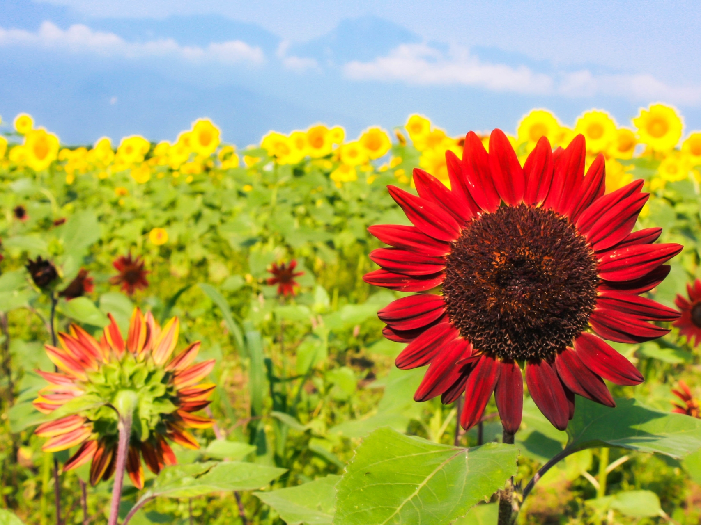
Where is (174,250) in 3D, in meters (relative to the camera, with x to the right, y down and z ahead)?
(-1.60, -0.11, 4.96)

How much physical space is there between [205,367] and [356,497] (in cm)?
61

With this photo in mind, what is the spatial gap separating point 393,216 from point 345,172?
323cm

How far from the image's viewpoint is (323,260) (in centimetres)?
404

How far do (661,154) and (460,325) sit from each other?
3.50 metres

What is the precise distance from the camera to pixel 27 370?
184cm

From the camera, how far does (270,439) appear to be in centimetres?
231

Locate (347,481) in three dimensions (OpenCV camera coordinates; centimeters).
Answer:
(0, 26, 65)

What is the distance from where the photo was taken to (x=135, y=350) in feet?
3.74

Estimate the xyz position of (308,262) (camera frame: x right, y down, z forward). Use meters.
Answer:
(-0.36, 0.00, 4.60)

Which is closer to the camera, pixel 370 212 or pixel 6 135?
pixel 6 135

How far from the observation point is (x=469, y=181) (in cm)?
86

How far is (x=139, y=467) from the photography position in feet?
3.83

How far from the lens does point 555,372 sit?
30.9 inches

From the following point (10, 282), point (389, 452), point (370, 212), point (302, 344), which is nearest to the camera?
point (389, 452)

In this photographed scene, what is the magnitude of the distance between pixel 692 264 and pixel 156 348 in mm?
3693

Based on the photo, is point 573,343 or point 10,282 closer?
point 573,343

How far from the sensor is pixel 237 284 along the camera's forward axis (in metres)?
3.16

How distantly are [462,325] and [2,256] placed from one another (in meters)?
2.74

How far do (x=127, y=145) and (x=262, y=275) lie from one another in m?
4.99

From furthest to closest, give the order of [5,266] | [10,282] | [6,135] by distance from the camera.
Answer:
[5,266]
[6,135]
[10,282]

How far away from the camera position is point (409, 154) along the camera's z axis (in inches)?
131

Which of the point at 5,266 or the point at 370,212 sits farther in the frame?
the point at 5,266
